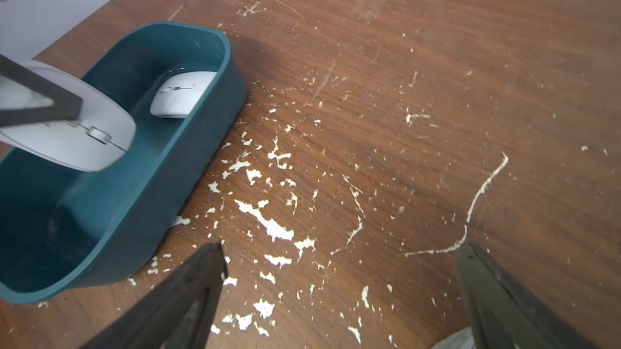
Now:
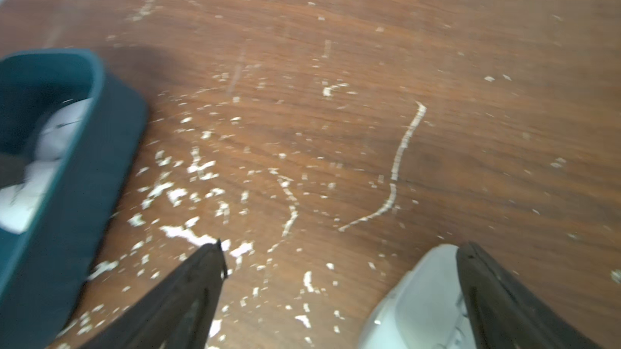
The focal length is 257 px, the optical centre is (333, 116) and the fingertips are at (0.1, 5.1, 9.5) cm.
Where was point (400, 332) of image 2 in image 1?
out of view
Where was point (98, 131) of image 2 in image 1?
[212, 101]
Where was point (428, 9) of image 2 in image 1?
[523, 65]
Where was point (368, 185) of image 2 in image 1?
[440, 219]
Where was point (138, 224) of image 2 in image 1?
[215, 191]
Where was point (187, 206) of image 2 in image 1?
[261, 188]
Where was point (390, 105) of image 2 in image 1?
[472, 148]
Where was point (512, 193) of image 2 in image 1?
[601, 274]
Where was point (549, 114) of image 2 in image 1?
out of view
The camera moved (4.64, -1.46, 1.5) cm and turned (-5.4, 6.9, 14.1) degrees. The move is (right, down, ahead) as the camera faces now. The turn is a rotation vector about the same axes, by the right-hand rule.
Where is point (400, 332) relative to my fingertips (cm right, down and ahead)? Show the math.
Match in image 1: out of view, so can't triangulate
Estimated depth ≈ 14.7 cm
Right of the camera ≈ 3.9 cm
Down from the camera ≈ 11.6 cm
Offset = (right, down, depth) − fingertips = (3.9, 11.6, 14.7) − (0.1, 5.1, 9.5) = (3.8, 6.5, 5.2) cm
Between the fingers? no
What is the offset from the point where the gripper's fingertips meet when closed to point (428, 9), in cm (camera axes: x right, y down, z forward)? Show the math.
Match in image 1: (523, 65)
Lens distortion: small
With the camera's turn undone = (523, 65) rotated by (5.4, -6.9, -14.1) degrees = (464, 5)
Disparity in x = 464 − 428 = 36 px
Pixels from centre = 464 − 333 = 131 px
Depth = (focal length × move right − pixels from centre × move ahead) ÷ disparity = (257 × 4.64 − 131 × 1.5) ÷ 36 = (1192.48 − 196.5) ÷ 36 = 995.98 ÷ 36 = 27.7 cm
Right of the camera ≈ 10.3 cm
Down from the camera ≈ -10.7 cm
Offset = (right, down, depth) − fingertips = (10.3, -10.7, 27.7) − (0.1, 5.1, 9.5) = (10.2, -15.8, 18.2) cm
Between the fingers? no
